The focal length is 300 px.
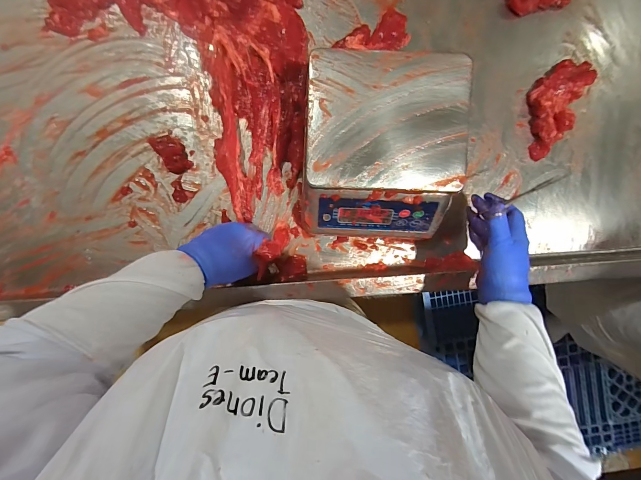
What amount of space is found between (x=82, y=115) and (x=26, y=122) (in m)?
0.103

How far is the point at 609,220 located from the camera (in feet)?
1.779

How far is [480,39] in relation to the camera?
518 millimetres

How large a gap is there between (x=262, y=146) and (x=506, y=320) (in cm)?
46.0

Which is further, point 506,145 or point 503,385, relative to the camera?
point 506,145

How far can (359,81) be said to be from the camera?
40.8 centimetres

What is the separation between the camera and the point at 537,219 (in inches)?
21.38

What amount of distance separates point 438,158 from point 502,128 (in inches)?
8.39

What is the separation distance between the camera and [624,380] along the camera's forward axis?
109.6 cm

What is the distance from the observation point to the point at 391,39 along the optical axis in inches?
20.30

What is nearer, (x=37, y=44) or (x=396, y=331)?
(x=37, y=44)

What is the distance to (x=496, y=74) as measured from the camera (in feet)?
1.705

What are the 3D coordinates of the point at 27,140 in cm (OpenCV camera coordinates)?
(-52.5, -17.9, 53.3)

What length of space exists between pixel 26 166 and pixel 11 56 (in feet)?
0.654

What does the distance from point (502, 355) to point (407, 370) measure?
0.216 metres

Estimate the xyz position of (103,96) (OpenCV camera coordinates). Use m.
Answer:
(-0.391, -0.259, 0.535)

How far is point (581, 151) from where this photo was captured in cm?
54.1

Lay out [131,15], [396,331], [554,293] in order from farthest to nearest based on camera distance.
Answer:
[396,331], [554,293], [131,15]

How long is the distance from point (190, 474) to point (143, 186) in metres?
0.515

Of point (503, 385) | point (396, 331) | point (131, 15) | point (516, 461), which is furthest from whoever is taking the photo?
point (396, 331)

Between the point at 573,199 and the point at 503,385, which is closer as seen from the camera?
the point at 503,385

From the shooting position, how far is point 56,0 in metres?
0.511

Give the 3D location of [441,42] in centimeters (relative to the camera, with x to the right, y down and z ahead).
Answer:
(21.5, -35.2, 52.9)
